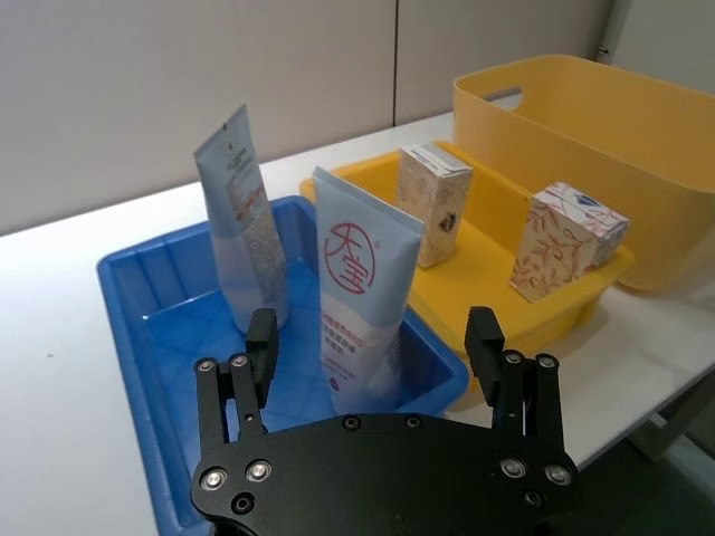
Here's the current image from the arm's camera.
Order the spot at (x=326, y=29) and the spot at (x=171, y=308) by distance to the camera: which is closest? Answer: The spot at (x=171, y=308).
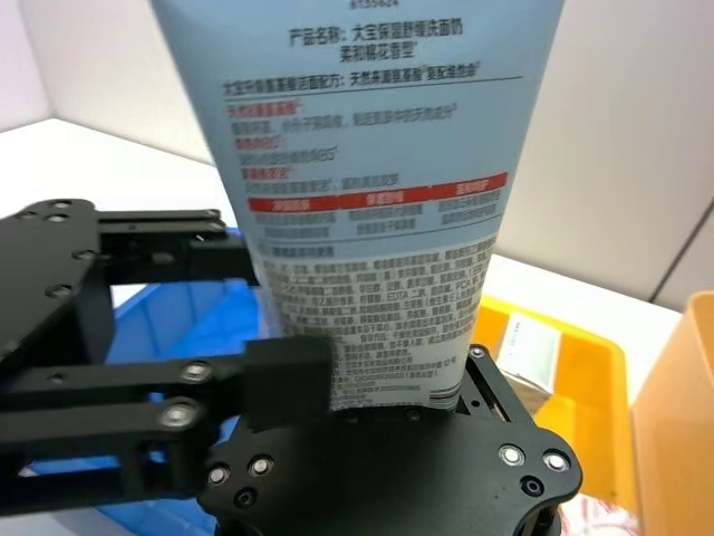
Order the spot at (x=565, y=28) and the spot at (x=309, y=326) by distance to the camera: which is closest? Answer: The spot at (x=309, y=326).
